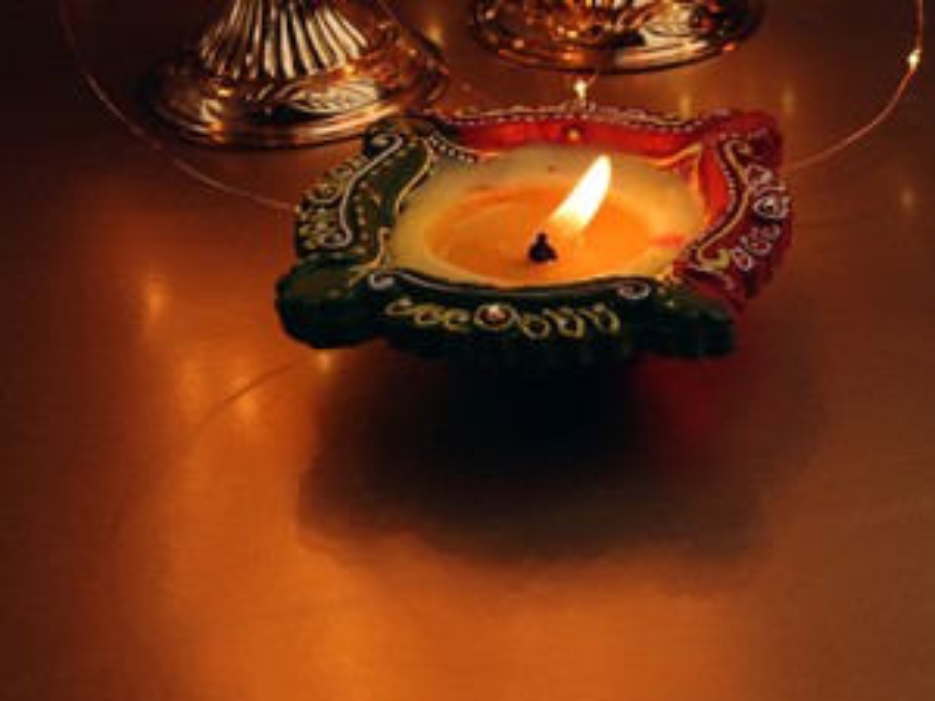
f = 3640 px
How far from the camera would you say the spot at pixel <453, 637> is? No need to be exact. It's about 52cm away.
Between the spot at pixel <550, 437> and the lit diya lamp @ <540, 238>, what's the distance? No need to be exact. Straight line: 3cm.
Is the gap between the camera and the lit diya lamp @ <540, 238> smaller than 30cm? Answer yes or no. No.
